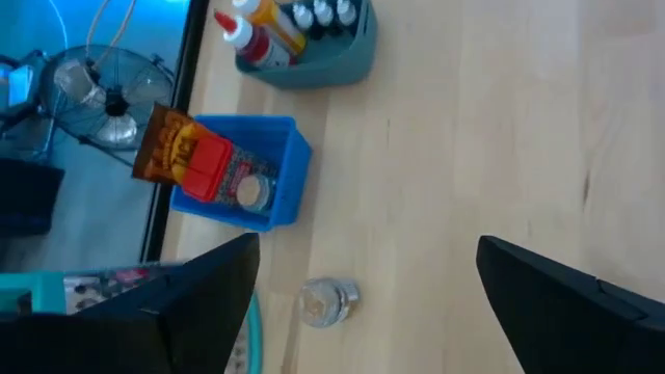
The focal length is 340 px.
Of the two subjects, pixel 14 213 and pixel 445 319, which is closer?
pixel 445 319

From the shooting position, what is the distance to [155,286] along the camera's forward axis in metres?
0.069

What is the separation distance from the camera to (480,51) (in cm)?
31.4

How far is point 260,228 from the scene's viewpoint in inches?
12.50

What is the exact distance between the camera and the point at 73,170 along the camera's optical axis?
2301 mm

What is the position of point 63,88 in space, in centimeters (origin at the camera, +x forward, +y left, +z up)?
(144.5, 118.1, 44.1)

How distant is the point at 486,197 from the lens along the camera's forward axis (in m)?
0.287

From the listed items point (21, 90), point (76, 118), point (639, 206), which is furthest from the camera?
point (21, 90)

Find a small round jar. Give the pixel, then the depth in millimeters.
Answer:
[327, 301], 282 millimeters

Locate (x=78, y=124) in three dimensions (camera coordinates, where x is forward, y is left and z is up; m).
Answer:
(1.605, 1.241, 0.319)

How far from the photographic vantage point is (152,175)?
33.4cm

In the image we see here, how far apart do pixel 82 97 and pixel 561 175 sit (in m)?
1.851

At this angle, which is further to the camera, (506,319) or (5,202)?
(5,202)

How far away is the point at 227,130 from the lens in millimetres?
392

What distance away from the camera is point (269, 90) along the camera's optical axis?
16.85 inches

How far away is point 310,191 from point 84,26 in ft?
10.977

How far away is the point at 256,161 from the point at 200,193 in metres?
0.069

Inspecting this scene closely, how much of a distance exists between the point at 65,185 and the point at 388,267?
276.6cm
